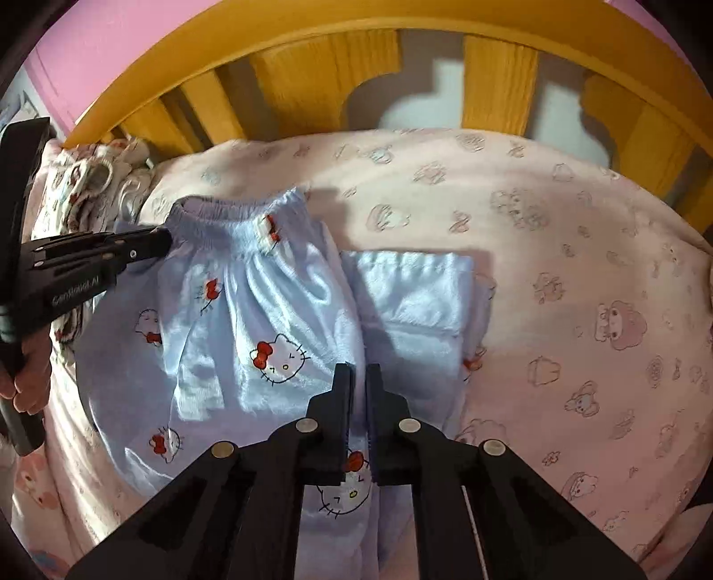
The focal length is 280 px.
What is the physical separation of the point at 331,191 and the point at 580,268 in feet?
0.513

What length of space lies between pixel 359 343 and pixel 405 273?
0.038 meters

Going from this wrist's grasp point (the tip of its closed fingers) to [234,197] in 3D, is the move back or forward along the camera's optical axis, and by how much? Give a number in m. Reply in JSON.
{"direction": "forward", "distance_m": 0.061}

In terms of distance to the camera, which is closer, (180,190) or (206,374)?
(206,374)

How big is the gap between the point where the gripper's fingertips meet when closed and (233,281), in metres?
0.081

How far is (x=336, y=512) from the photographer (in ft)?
0.279

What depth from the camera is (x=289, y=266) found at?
0.128m

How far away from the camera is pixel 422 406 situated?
108 millimetres

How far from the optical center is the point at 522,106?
0.387 feet

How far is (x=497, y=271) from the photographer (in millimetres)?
125

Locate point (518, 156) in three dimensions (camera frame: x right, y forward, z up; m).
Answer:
(0.100, 0.133, 0.088)

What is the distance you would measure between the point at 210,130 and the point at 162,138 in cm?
8.9

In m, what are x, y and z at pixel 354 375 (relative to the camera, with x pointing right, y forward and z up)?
(-0.001, 0.105, -0.030)

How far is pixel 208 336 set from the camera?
0.428ft

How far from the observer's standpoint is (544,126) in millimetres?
136

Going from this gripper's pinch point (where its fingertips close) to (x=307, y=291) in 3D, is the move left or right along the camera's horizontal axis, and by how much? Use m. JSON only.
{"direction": "left", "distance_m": 0.023}

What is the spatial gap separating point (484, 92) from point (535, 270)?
4.58 inches

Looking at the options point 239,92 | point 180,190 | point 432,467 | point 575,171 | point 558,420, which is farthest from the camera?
point 180,190

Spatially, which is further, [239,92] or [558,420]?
[239,92]

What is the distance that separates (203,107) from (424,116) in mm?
200

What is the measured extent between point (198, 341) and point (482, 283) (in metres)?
0.150

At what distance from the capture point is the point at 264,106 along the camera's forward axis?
0.618ft

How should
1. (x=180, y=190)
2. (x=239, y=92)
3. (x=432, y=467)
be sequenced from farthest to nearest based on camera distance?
(x=180, y=190) > (x=239, y=92) > (x=432, y=467)

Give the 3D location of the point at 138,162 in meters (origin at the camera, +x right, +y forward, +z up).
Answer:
(-0.273, 0.231, 0.171)

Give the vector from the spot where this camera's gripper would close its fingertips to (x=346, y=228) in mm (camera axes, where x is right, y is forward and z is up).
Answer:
(-7, 25, 77)

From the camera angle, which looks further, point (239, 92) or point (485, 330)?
point (239, 92)

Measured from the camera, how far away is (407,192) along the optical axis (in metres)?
0.148
